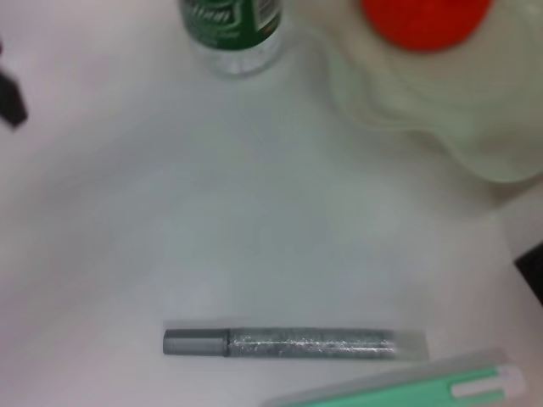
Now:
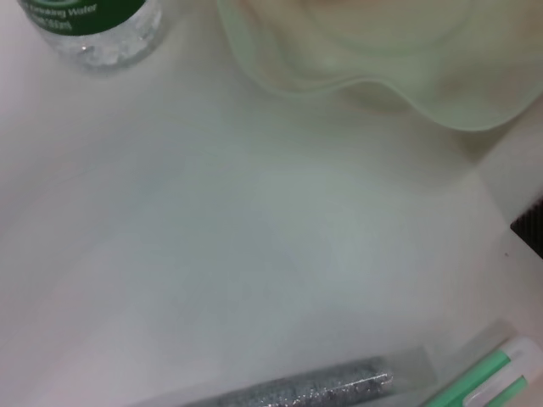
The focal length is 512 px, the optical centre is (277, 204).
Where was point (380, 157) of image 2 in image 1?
[423, 185]
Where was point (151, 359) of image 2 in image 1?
[223, 293]
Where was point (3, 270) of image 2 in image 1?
[131, 206]
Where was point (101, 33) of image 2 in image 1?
[235, 52]
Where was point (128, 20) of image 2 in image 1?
[256, 46]
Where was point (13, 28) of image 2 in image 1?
[166, 29]
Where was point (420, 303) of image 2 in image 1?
[429, 300]
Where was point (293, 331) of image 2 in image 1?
[329, 297]
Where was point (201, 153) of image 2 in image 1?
[287, 153]
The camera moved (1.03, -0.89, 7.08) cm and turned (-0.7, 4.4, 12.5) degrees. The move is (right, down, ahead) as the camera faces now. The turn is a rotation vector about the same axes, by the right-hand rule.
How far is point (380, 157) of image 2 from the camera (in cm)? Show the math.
Same point in image 1: (423, 185)
Lens distortion: small
Corrected for the turn = (423, 185) rotated by (0.7, -4.4, -12.5) degrees = (374, 153)
Shift in x = 374 - 380 = -6 px, too small to triangulate
Estimated depth ≈ 22.9 cm
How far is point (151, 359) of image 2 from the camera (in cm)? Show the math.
Same point in image 1: (223, 293)
Lens distortion: small
Corrected for the turn = (223, 293) rotated by (0.7, -4.4, -12.5) degrees = (203, 301)
Shift in y = 301 - 359 = -58 px
Pixels from centre = 301 - 204 = 97 px
Depth = (focal length × move down - pixels from centre × move ahead) / shift = (512 × (-0.89) - 97 × 7.08) / (-58) = (-455.68 - 686.76) / (-58) = -1142.44 / (-58) = 19.7 cm
